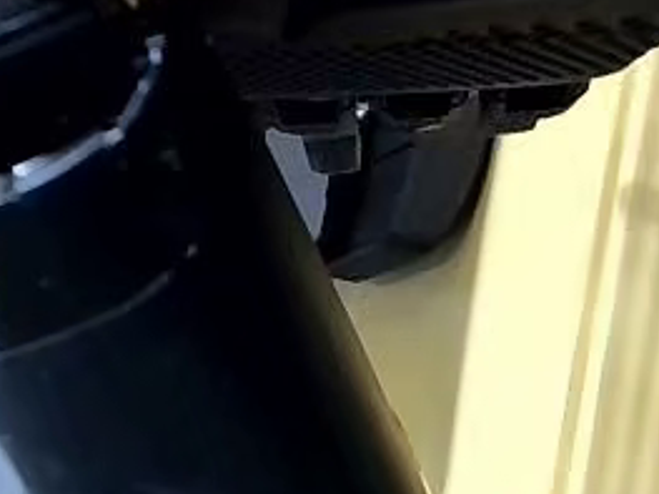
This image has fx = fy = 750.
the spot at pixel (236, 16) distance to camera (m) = 0.066
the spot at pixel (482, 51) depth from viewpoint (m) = 0.079
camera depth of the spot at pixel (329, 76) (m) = 0.082
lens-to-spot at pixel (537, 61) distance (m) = 0.082
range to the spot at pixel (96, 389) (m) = 0.061
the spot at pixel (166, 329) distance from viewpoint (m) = 0.061
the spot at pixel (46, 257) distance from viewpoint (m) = 0.057
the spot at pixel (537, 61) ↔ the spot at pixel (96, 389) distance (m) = 0.056
